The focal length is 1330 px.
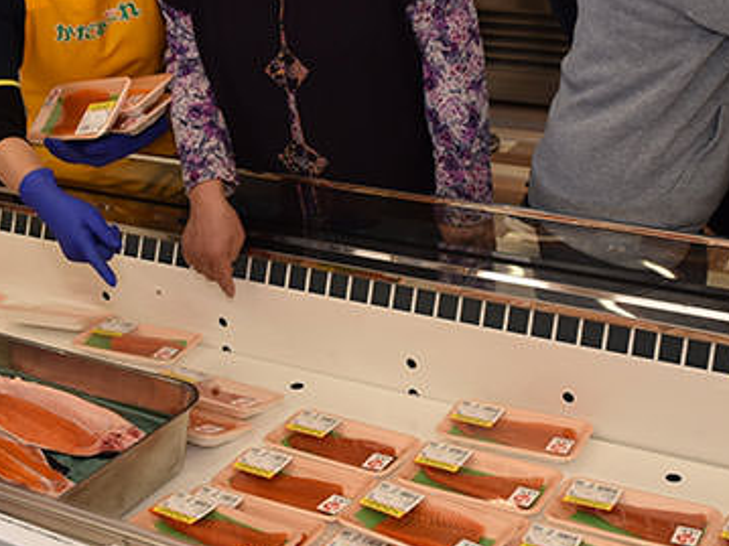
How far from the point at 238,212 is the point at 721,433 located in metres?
0.78

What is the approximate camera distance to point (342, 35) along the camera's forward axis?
6.85 feet

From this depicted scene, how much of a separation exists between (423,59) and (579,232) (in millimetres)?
477

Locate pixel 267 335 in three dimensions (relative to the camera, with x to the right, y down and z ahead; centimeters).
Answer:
(-14, 9, 194)

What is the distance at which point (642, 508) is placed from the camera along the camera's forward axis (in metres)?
1.54

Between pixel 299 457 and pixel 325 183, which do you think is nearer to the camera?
pixel 299 457

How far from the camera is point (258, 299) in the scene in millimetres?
1929

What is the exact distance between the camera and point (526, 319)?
1703mm

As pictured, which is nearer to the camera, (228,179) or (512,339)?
(512,339)

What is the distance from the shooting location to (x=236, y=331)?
6.49 feet

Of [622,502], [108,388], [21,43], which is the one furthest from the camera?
[21,43]

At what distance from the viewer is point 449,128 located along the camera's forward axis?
2.09 m

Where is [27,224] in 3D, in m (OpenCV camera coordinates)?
(-0.57, -0.08, 2.20)

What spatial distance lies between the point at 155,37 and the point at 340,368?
761 mm

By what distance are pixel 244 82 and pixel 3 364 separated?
601 millimetres

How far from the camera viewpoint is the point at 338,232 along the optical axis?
75.3 inches

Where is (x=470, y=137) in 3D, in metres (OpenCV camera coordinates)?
(0.17, -0.22, 2.11)

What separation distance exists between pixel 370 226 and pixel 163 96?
1.56 ft

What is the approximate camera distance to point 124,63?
2.29 meters

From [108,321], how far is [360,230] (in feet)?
1.56

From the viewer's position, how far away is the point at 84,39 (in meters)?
2.24

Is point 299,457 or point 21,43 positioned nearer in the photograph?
point 299,457

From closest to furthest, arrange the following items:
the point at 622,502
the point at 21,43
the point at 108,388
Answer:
the point at 622,502 → the point at 108,388 → the point at 21,43
